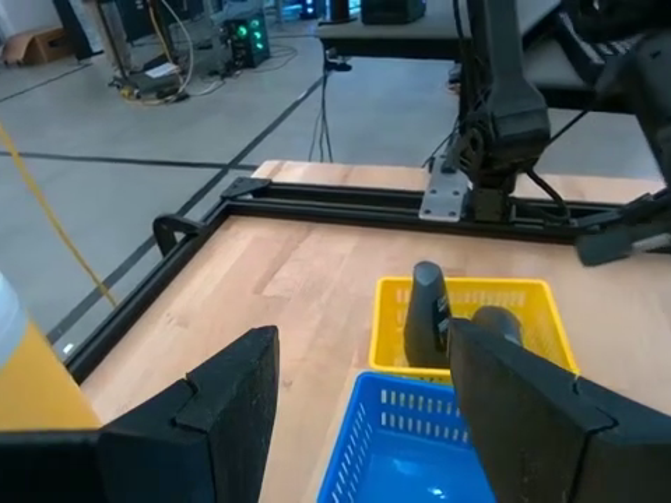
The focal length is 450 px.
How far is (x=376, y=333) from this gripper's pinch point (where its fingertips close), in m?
0.279

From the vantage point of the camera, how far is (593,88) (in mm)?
787

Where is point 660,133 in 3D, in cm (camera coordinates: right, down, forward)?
(20.3, -7.4, 28.8)

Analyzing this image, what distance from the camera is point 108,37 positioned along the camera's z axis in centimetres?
427.0

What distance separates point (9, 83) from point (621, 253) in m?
6.302

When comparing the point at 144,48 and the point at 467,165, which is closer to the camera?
the point at 467,165

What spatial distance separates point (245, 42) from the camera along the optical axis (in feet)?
14.956

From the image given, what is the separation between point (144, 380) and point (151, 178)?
2590mm

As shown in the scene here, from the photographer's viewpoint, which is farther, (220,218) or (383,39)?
(383,39)

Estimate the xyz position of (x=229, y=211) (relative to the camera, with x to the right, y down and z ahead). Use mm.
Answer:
(-156, -59, 663)

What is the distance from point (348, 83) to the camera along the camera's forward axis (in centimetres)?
389.5

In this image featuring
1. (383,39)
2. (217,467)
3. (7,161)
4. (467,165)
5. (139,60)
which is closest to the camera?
(217,467)

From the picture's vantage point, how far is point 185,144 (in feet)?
10.379

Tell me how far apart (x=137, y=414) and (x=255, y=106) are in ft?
12.628

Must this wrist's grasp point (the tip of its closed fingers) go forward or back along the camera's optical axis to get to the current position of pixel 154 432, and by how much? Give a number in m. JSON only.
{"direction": "back", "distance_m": 0.053}

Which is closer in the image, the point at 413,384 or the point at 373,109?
the point at 413,384

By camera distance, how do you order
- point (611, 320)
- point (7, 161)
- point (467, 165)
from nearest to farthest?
point (611, 320) → point (467, 165) → point (7, 161)

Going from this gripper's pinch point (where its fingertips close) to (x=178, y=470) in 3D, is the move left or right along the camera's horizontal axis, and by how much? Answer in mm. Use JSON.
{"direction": "left", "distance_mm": 24}

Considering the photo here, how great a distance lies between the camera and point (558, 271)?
1.658 feet

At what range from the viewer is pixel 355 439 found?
324mm

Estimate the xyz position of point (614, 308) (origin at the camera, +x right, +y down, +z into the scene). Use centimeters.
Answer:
(27.6, 5.6, 45.6)

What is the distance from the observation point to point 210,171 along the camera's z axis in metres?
2.763

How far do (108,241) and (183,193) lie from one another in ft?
1.679

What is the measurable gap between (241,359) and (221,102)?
406.8 centimetres

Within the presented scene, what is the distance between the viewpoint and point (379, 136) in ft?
9.573

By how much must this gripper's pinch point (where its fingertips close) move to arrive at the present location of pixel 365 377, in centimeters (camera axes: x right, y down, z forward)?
(1.6, 7.5, 23.3)

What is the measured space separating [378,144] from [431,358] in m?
2.546
